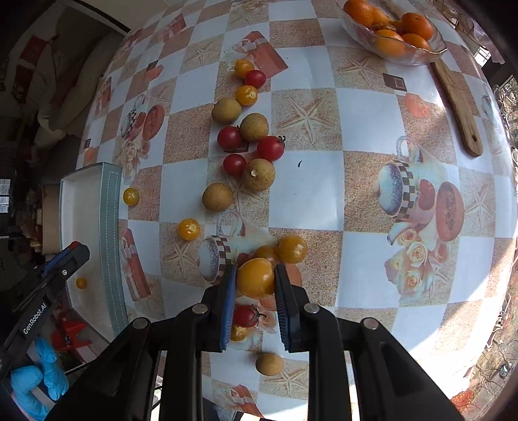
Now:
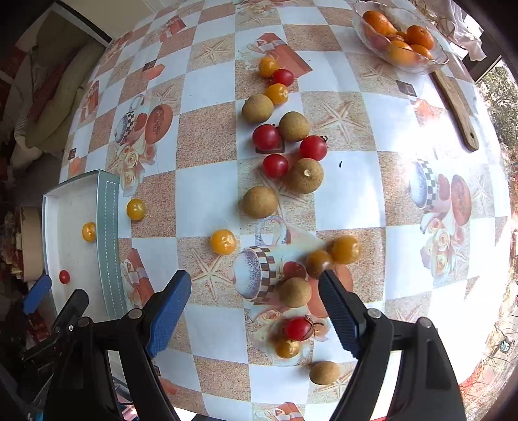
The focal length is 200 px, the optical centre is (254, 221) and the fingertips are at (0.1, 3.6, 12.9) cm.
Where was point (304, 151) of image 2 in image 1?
[260, 152]
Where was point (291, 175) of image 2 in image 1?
[243, 174]
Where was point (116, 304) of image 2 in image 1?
[111, 275]
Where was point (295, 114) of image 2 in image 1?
[253, 116]
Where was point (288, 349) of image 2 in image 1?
[235, 333]
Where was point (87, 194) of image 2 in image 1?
[97, 180]
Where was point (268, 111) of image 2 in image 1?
[232, 113]
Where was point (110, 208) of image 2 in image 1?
[112, 194]
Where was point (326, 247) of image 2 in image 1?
[276, 244]
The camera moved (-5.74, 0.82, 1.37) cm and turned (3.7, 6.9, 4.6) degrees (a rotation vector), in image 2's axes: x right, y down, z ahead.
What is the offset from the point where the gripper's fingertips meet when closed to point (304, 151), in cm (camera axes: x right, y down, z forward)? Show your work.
In image 1: (260, 152)
Lens distortion: small
With the camera's turn undone = (260, 152) rotated by (-3.7, -6.9, -4.6) degrees = (231, 167)
Parallax in x = 231 − 304 = -73 px
Pixels from centre = 231 − 254 = -23 px
Depth = (focal length × move right − pixels from centre × move ahead) / parallax = (200 × (-5.74) − (-23) × 1.37) / (-73) = (-1148 − (-31.51)) / (-73) = -1116.49 / (-73) = 15.3 cm
Right of the camera ≈ 4.1 cm
Down from the camera ≈ -5.7 cm
Offset = (right, down, depth) − fingertips = (4.1, -5.7, 15.3) − (0.1, 3.6, 12.9) = (4.0, -9.3, 2.4) cm
Is that point where the fingertips would close? no
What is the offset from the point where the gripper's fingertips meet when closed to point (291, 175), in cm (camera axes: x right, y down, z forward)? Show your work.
In image 1: (243, 174)
Lens distortion: small
With the camera's turn undone = (243, 174) rotated by (-3.7, -6.9, -4.6) degrees = (216, 189)
Parallax in x = 216 − 291 = -75 px
Pixels from centre = 216 − 254 = -38 px
Depth = (focal length × move right − pixels from centre × move ahead) / parallax = (200 × (-5.74) − (-38) × 1.37) / (-75) = (-1148 − (-52.06)) / (-75) = -1095.94 / (-75) = 14.6 cm
Right of the camera = (x − centre x) × depth / focal length = (291 − 254) × 14.6 / 200 = 2.7 cm
Down from the camera = (y − centre y) × depth / focal length = (175 − 221) × 14.6 / 200 = -3.4 cm
Offset = (right, down, depth) − fingertips = (2.7, -3.4, 14.6) − (0.1, 3.6, 12.9) = (2.6, -7.0, 1.7) cm
Is that point where the fingertips would close? no
